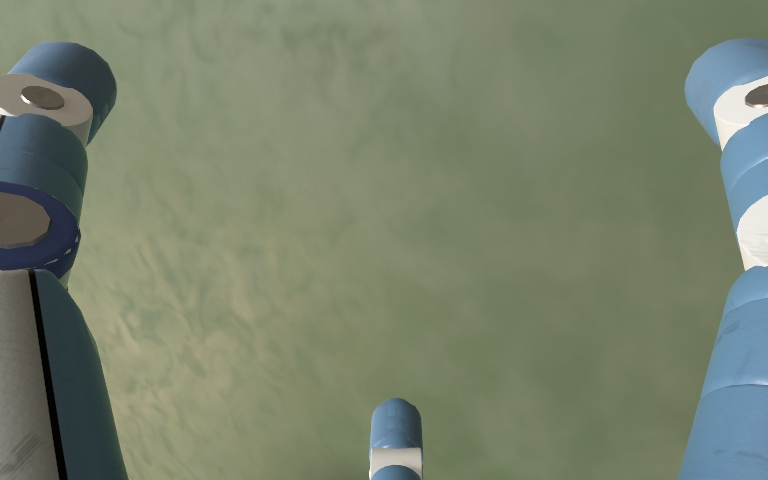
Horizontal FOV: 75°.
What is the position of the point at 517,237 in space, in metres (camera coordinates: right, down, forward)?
(0.067, -0.001, 0.249)

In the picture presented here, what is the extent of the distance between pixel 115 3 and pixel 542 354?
0.342 metres

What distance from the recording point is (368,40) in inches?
9.98

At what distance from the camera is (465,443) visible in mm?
305

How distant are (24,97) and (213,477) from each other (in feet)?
1.445

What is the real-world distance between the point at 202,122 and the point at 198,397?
0.233 metres

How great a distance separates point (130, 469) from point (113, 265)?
0.240 meters

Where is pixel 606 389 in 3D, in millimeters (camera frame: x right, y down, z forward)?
(113, 76, 253)

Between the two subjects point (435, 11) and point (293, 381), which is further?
point (293, 381)

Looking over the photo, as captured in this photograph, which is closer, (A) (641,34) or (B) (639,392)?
(A) (641,34)

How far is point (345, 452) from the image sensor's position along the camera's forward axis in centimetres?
35.7

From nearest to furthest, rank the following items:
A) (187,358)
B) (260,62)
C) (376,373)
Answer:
(260,62)
(376,373)
(187,358)

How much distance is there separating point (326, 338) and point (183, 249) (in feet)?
0.429

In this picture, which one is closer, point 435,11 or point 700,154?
point 700,154

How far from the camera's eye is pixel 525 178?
239mm

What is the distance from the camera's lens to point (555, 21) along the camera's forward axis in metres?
0.213

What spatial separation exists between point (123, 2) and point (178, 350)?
261mm

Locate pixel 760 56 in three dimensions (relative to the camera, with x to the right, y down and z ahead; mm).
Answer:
(71, -35, 95)

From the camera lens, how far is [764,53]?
0.095m

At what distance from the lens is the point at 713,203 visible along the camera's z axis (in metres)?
0.207

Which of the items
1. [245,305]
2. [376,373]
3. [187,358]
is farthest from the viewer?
[187,358]

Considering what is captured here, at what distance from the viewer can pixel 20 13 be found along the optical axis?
1.220 ft

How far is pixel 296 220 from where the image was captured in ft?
1.022
